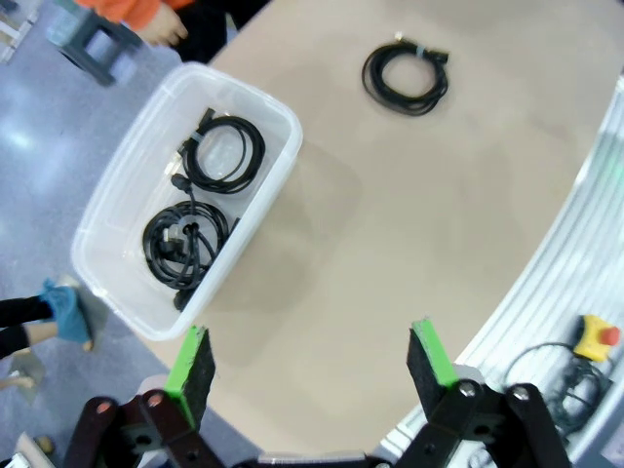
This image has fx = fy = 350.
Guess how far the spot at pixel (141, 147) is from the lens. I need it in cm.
44.2 cm

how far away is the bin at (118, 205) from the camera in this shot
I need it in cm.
46.3 cm

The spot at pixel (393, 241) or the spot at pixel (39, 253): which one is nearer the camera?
the spot at pixel (393, 241)

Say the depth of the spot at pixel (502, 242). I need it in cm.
46.3 cm

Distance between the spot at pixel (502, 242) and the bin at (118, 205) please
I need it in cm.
56.2 cm

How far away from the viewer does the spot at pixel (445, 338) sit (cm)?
46.6 cm

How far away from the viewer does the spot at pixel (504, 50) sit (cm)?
47.7 cm

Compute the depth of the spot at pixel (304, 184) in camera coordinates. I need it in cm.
50.5 cm

